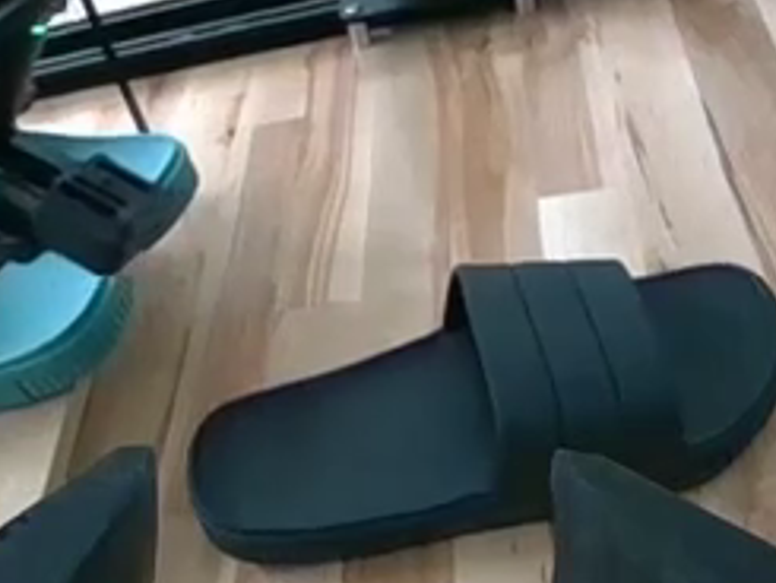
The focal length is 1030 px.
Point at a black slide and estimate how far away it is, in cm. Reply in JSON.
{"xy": [378, 457], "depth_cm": 40.3}
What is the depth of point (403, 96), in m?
0.625
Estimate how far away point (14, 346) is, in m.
0.442
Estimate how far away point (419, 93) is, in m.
0.623
